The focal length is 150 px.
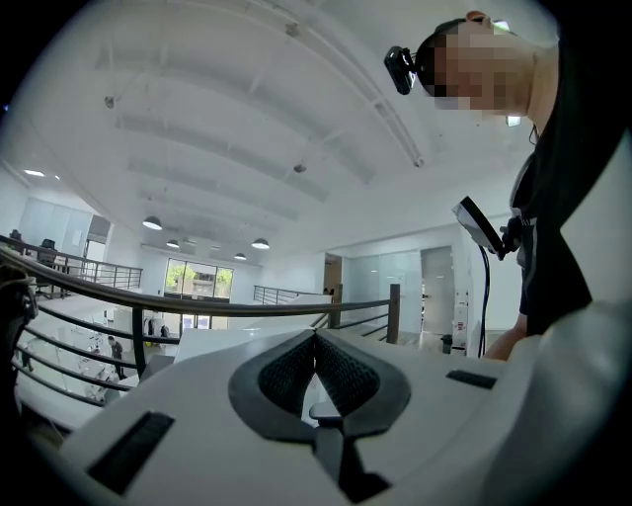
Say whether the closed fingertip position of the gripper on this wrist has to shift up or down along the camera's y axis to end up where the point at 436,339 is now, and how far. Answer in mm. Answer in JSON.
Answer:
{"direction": "down", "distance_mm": 2082}

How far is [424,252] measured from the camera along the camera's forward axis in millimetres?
3874

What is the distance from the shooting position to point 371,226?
3.02 meters

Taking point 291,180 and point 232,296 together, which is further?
point 232,296

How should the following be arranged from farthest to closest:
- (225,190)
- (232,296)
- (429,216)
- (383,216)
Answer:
1. (232,296)
2. (225,190)
3. (383,216)
4. (429,216)

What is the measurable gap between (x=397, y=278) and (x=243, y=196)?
208.88 inches

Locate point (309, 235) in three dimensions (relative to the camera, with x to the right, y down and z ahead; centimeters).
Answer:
(-21.8, -51.2, 445.7)

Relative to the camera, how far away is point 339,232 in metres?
3.65

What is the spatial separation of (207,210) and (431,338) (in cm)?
768.2

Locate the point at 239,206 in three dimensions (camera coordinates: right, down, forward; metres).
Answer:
(-2.554, -1.543, 4.497)

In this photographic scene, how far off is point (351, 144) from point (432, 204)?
6.008ft

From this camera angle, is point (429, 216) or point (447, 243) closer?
point (429, 216)

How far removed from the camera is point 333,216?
3907mm

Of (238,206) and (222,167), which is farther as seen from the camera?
(238,206)

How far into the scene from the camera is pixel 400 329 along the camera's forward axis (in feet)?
12.37

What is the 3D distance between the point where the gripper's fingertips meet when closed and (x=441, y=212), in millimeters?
2937

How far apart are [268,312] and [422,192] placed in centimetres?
308.9

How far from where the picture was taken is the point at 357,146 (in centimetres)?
243.9

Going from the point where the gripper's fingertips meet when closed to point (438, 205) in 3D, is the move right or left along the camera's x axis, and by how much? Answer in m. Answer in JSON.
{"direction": "right", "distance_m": 2.093}

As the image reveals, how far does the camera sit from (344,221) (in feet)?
11.84

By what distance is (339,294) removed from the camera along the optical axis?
3779mm

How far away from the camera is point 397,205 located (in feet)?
8.78

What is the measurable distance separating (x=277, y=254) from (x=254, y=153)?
11.884 ft

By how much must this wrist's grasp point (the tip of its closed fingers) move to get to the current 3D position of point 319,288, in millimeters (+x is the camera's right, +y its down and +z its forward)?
(75, 1072, 4545)

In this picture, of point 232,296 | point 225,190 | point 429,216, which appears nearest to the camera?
point 429,216

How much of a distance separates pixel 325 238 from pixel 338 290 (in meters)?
1.40

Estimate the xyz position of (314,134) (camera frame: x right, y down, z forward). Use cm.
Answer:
(-4.1, -206.7, 222.0)
